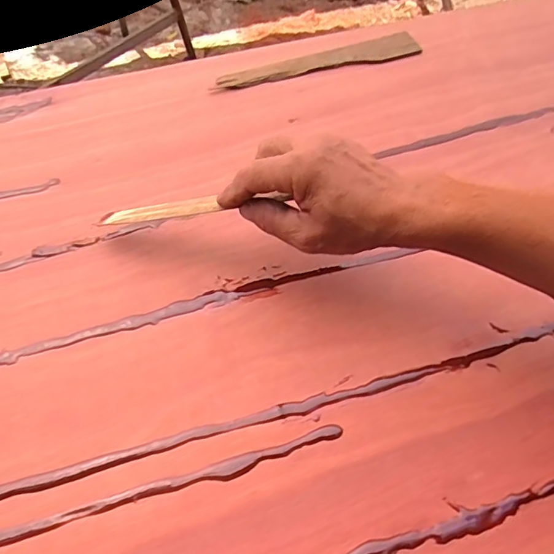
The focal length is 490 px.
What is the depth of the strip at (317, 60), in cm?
55.1
